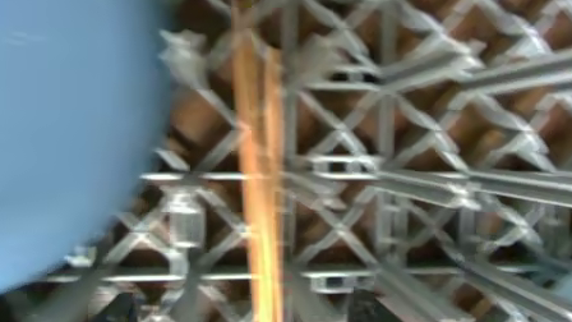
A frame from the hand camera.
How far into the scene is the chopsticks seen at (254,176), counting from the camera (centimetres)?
23 cm

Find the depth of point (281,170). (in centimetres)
23 cm

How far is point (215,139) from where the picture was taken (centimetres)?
23 cm

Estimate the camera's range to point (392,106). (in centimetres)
24 cm

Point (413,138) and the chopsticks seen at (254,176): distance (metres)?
0.09 m

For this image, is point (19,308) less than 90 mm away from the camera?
No

